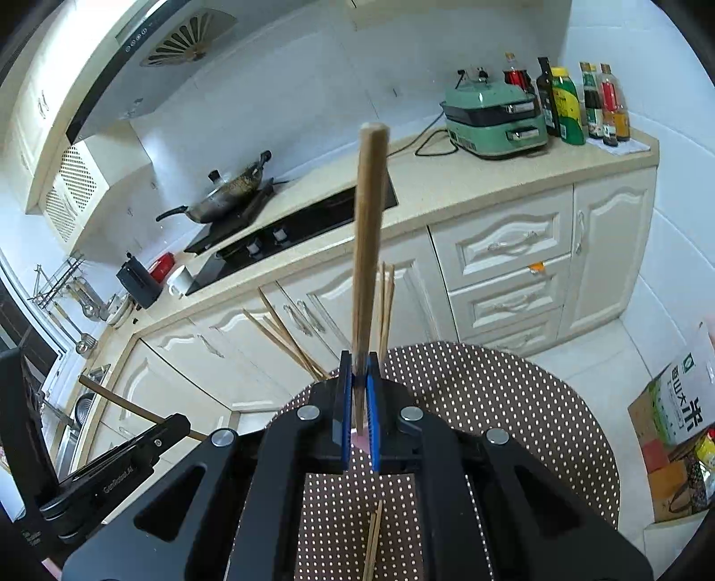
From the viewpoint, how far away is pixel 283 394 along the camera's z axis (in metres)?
1.13

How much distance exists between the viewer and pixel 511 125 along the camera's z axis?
511mm

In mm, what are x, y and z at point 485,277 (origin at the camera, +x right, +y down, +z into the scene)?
(343, -37, 675)

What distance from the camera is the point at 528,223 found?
0.56 m

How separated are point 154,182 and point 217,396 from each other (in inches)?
44.65

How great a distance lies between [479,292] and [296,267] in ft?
1.62

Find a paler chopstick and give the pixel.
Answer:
[369, 233]

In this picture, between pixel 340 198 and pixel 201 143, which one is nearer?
pixel 340 198

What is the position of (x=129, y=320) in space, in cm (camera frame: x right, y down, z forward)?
(-115.3, 14.5, 104.2)

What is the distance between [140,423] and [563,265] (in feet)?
5.26

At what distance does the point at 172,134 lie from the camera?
873mm

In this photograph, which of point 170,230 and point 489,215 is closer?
point 489,215

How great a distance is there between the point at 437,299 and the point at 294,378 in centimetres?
64.2

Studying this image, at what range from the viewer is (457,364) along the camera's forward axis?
37.6 centimetres

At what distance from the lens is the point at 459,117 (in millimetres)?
627

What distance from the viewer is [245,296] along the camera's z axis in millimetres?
734

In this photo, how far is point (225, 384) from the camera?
3.633 feet
